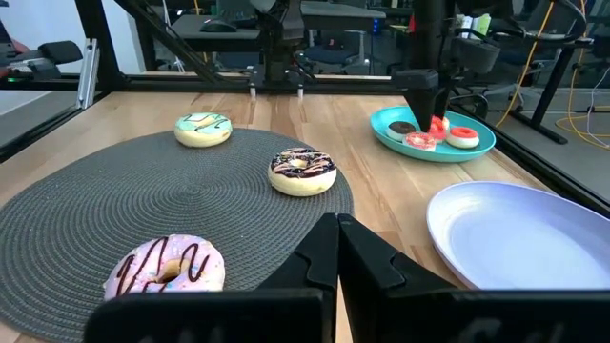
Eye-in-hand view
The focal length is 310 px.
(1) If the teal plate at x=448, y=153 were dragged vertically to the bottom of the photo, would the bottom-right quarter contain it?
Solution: Yes
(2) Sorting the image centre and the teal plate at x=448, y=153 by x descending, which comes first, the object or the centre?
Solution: The object
